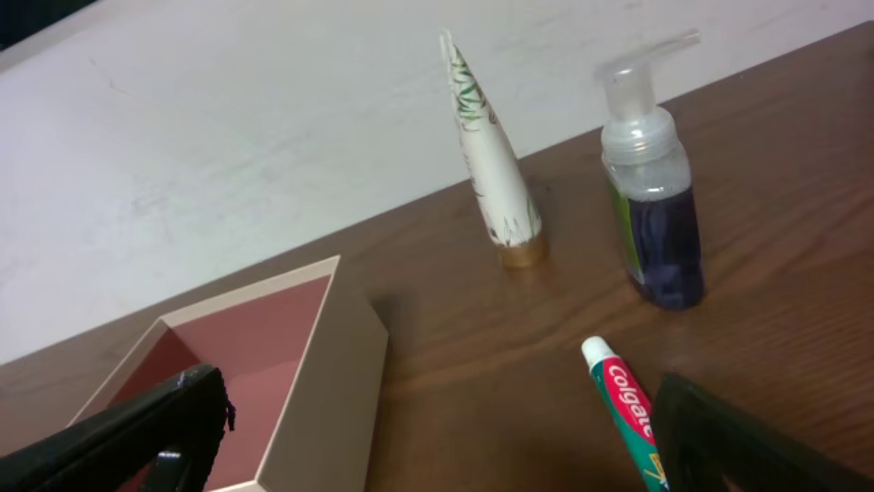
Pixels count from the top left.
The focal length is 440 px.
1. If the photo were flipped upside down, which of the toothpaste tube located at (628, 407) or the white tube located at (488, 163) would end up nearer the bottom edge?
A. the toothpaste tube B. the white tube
B
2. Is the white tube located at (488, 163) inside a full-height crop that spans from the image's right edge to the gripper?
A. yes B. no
A
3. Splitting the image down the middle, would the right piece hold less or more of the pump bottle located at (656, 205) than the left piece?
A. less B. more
B
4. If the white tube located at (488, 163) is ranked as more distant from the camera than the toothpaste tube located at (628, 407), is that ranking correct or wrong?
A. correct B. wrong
A
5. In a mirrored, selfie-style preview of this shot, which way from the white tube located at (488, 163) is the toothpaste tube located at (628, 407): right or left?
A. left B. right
A
